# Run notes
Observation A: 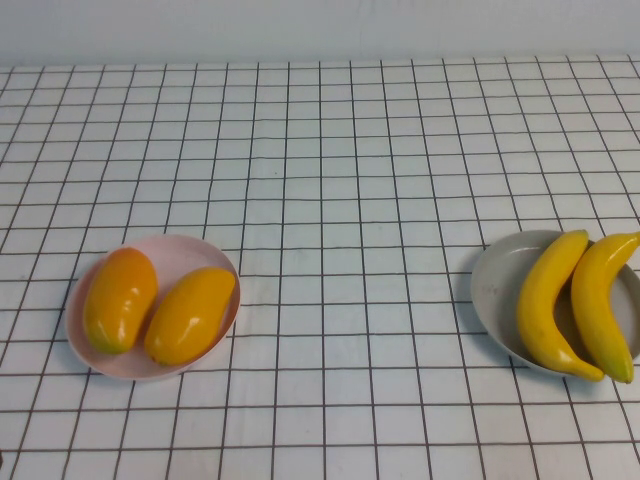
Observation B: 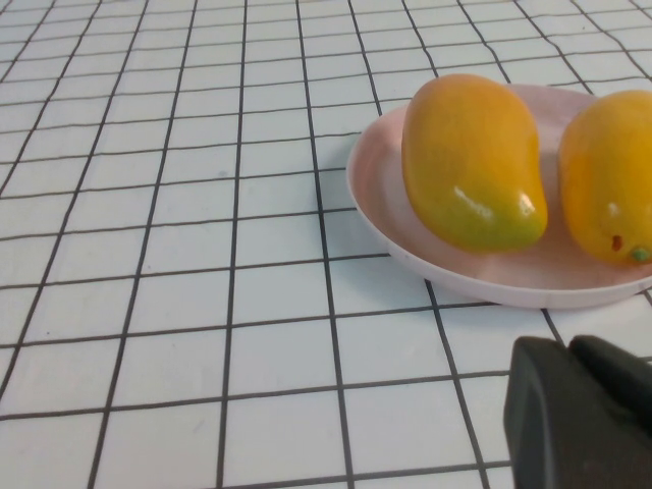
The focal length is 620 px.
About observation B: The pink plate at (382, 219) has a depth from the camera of 33 centimetres.
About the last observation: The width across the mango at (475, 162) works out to 6 centimetres.
